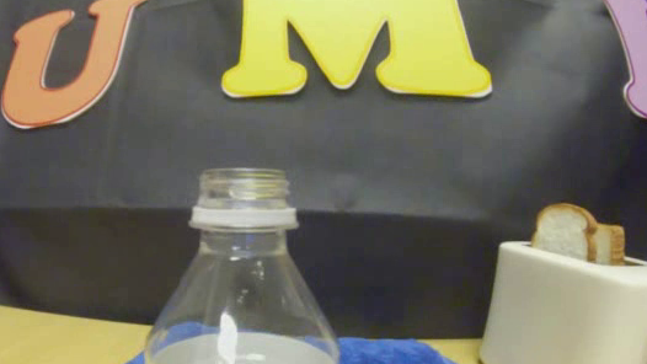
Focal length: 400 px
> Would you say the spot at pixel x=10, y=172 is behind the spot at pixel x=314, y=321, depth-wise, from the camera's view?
yes
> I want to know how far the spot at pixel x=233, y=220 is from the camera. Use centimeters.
9.9
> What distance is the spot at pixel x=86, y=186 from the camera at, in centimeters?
50.5
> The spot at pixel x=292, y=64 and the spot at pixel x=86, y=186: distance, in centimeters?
35.1
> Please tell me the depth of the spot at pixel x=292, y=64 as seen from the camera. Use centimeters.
49.4
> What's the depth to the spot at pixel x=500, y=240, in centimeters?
43.9
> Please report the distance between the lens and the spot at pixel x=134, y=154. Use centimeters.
50.2
